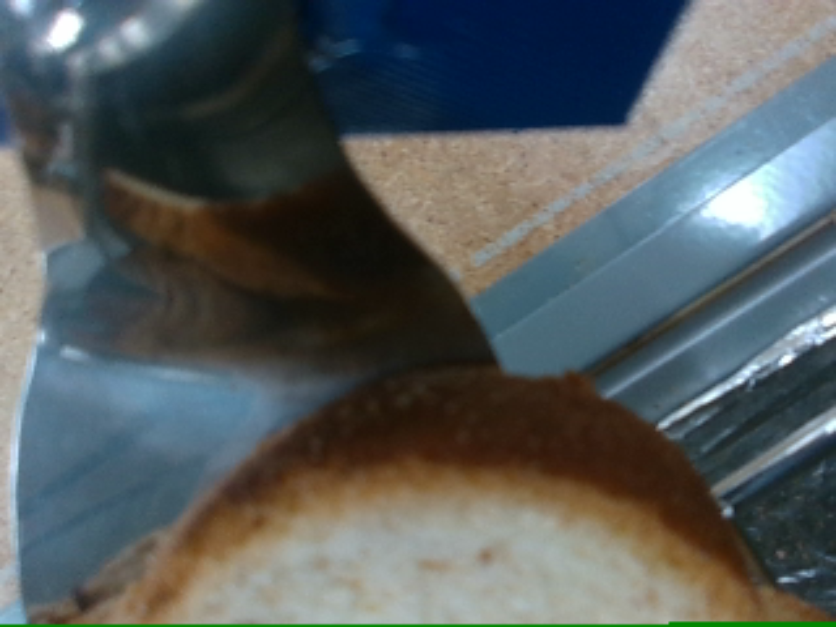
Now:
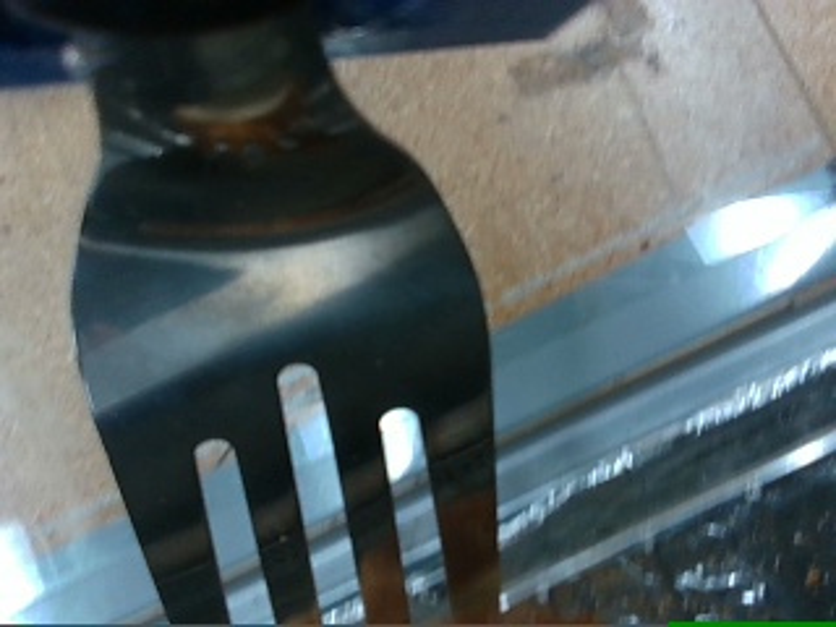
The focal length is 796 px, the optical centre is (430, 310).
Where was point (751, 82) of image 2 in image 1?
out of view
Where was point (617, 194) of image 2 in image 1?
[597, 137]
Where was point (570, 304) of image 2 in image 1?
[558, 256]
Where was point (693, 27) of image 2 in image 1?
out of view
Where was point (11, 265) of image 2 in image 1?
out of view
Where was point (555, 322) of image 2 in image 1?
[542, 282]
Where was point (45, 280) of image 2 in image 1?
out of view
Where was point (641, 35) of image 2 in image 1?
out of view
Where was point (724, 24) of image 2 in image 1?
out of view
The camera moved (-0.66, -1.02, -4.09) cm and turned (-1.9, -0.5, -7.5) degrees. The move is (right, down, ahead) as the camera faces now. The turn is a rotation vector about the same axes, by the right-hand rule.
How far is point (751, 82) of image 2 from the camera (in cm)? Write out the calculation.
Match in image 1: out of view, so can't triangulate
Estimated depth ~ 24.6 cm
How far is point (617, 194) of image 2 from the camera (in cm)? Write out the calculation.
Match in image 1: (597, 137)
Lens distortion: small
Corrected for the turn = (597, 137) rotated by (1.9, 0.5, 7.5) degrees = (629, 133)
Disparity in y = 133 - 194 = -61 px
Pixels from centre = 133 - 310 = -177 px
Depth = (focal length * move down - pixels from centre * move ahead) / disparity = (796 * (-1.02) - (-177) * (-4.09)) / (-61) = (-811.92 - 723.93) / (-61) = -1535.85 / (-61) = 25.2 cm
